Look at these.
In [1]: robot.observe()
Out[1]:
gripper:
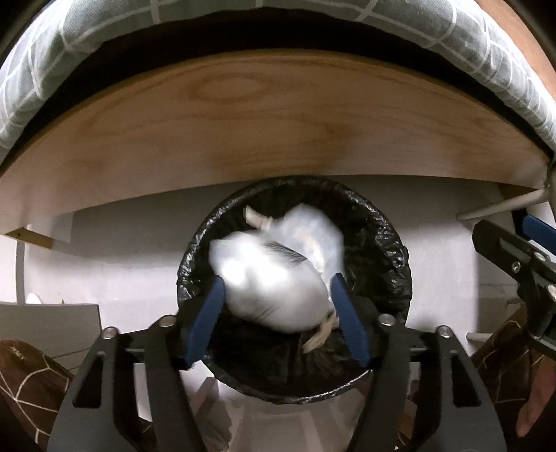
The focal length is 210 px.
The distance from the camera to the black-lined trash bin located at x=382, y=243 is 24.1 cm.
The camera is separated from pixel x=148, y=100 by 11.1 cm.
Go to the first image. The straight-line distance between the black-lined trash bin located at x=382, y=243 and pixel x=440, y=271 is 46.0 cm.
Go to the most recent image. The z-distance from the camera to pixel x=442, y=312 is 47.3 cm.
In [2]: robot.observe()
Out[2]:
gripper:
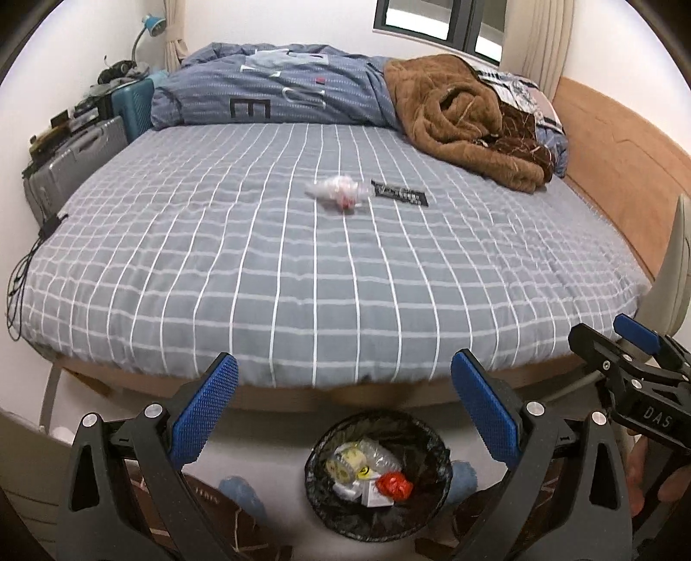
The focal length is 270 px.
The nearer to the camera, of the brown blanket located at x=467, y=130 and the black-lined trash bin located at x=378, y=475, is the black-lined trash bin.
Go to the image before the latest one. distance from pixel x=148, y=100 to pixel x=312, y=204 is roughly 23.2 cm
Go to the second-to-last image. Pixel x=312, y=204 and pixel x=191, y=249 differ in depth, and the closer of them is pixel x=191, y=249.
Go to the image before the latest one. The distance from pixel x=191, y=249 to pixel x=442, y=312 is 69.5 cm.
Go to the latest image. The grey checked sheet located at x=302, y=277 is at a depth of 33.3 cm.
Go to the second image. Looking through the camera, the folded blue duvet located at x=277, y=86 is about 72.8 cm away.
